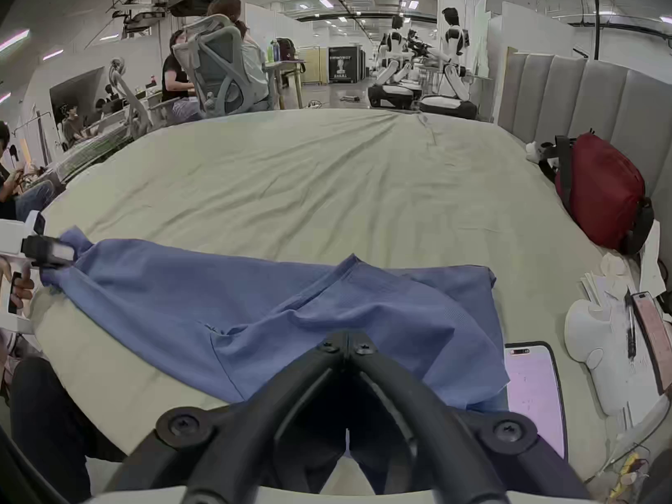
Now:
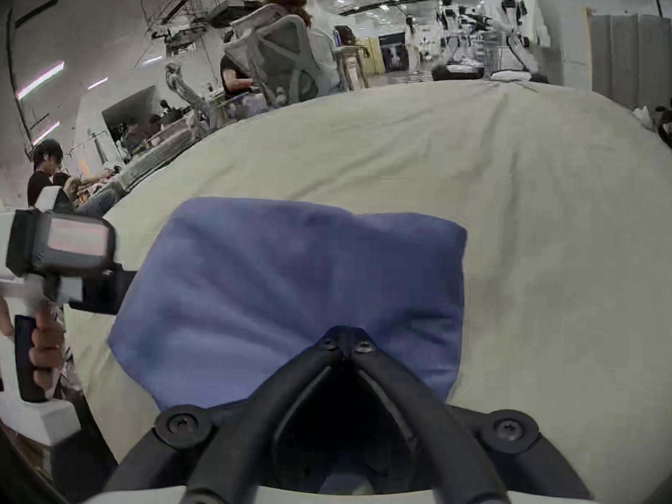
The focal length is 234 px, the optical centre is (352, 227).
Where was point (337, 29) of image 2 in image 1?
[278, 42]
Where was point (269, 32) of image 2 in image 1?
[210, 40]
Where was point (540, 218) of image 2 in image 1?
[304, 244]
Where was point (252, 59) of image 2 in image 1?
[192, 63]
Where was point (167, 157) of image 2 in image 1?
[103, 151]
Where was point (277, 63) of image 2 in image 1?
[213, 70]
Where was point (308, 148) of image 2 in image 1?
[199, 175]
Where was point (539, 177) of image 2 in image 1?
[332, 212]
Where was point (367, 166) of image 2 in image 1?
[223, 197]
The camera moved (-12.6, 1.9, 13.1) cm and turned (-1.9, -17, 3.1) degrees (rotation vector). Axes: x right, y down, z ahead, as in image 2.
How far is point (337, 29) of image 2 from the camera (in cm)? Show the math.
Same point in image 1: (278, 42)
Lens distortion: too large to triangulate
Depth by eye ≈ 154.5 cm
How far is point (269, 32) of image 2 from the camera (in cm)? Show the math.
Same point in image 1: (210, 40)
Lens distortion: too large to triangulate
Depth by eye ≈ 89.4 cm
